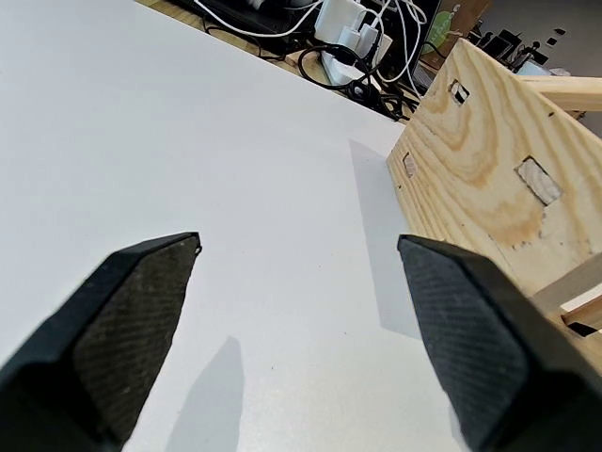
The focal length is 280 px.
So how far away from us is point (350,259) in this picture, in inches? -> 8.4in.
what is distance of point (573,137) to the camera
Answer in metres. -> 0.155m.
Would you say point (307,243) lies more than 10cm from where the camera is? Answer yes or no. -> Yes.
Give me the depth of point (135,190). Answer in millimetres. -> 178mm.
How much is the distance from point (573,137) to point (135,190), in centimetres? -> 25.4cm.
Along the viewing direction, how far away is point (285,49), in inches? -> 18.7in.
